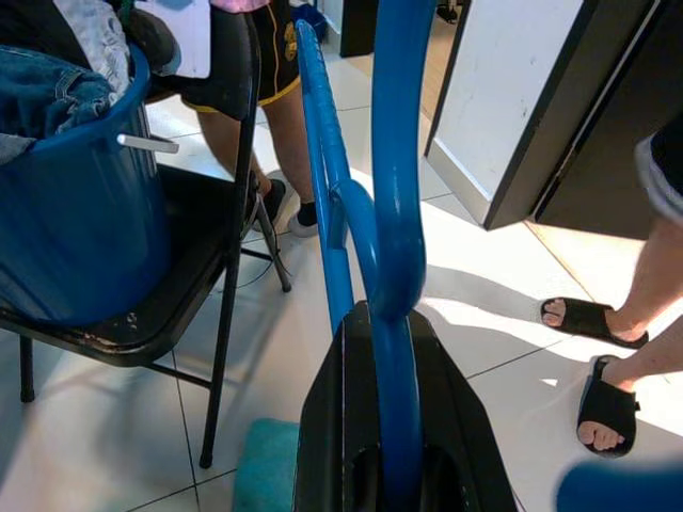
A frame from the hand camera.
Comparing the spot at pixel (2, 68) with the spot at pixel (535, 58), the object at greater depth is the spot at pixel (535, 58).
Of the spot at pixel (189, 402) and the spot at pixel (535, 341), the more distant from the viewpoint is the spot at pixel (535, 341).
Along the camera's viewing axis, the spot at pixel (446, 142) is 147.7 centimeters out.
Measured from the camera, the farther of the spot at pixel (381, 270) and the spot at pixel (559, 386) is the spot at pixel (559, 386).
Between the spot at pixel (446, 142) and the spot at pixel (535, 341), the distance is 73.5 centimeters.
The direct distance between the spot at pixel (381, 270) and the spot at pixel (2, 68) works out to 50.4 centimeters.
